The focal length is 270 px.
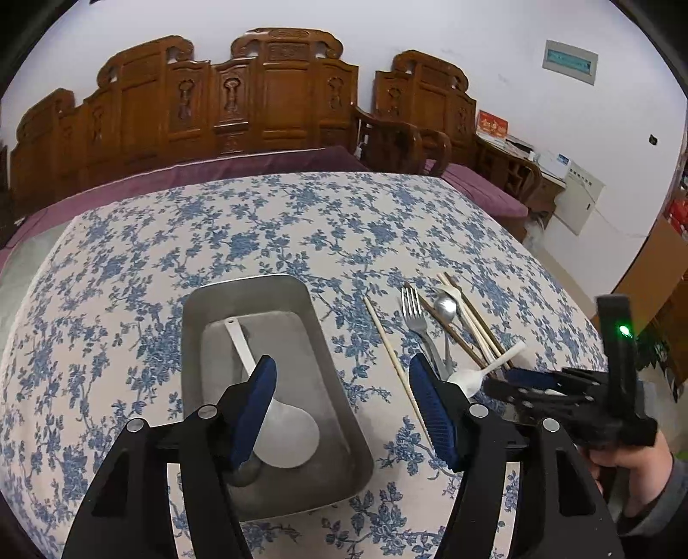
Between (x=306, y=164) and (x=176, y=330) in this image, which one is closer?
(x=176, y=330)

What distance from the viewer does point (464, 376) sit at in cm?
25.5

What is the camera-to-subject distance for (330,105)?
1031mm

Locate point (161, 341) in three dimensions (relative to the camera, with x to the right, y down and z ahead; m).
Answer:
(-0.202, 0.054, 0.240)

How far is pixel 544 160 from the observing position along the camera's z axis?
1.27 meters

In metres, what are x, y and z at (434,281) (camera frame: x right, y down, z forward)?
(0.134, -0.017, 0.372)

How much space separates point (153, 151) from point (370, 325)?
124.3 centimetres

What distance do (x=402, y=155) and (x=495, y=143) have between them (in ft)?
3.54

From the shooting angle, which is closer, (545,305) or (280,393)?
(280,393)

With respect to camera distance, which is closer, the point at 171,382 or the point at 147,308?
the point at 171,382

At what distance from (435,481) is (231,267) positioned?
0.35 metres

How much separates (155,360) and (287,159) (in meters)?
0.96

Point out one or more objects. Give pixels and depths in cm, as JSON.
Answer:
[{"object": "metal tray", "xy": [327, 362], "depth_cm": 23.8}, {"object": "purple-cushioned bench", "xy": [482, 189], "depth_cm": 102.7}, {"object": "white rice paddle", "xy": [284, 425], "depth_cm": 17.5}]

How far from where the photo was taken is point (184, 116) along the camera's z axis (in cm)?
82.2

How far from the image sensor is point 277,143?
1049 mm

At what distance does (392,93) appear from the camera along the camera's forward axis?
107.5 cm

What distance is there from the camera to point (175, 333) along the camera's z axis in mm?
250

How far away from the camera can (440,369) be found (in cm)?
26.9
